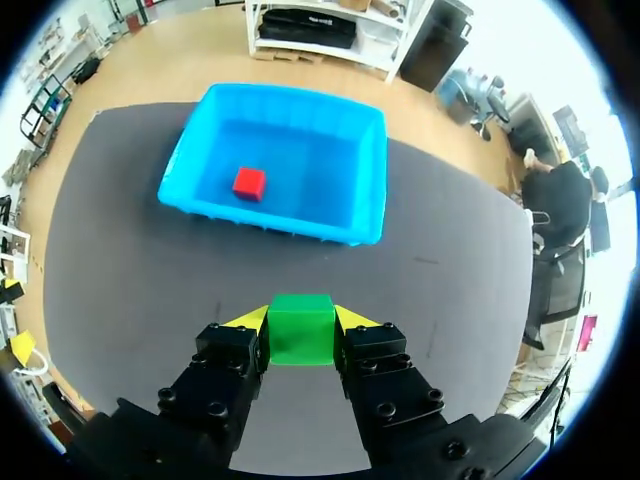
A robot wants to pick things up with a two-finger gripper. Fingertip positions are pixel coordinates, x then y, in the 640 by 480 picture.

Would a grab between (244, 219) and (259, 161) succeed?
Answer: No

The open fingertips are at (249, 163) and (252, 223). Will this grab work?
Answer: No

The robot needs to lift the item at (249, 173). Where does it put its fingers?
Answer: [[231, 185], [272, 192]]

